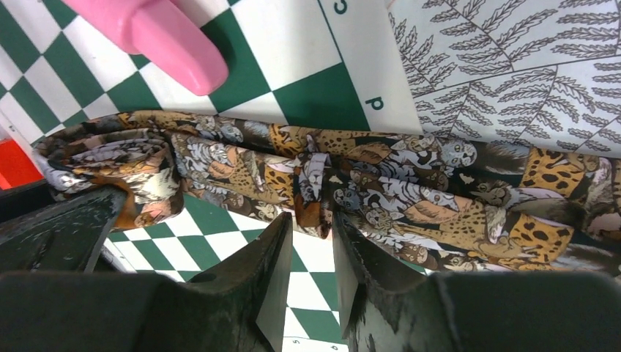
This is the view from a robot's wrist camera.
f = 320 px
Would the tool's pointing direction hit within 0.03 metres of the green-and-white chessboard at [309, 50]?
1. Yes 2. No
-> 2
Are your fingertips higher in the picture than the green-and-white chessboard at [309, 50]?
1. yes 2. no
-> 2
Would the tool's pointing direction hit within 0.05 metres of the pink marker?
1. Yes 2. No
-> 2
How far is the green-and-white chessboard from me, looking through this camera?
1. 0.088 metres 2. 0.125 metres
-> 2
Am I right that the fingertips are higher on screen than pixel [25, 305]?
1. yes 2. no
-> 1
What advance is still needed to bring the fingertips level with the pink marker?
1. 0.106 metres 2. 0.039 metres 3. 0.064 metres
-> 2
